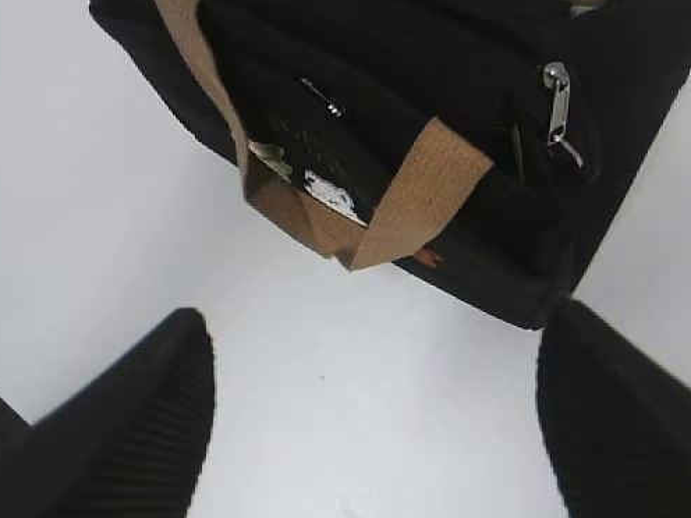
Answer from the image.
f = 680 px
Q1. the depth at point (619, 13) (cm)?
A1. 21.8

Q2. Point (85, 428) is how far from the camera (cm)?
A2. 8.3

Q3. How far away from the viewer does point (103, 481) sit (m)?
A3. 0.079

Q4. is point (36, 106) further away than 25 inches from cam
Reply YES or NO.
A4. NO

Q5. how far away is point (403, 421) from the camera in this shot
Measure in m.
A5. 0.407

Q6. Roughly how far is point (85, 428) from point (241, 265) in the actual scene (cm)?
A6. 36.0

